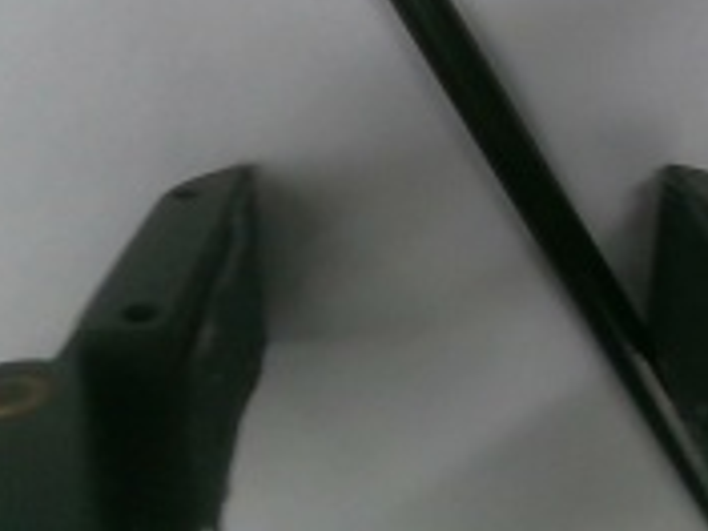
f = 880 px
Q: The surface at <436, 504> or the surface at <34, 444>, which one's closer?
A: surface at <34, 444>
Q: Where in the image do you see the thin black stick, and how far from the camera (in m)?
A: <468, 78>, 0.097 m
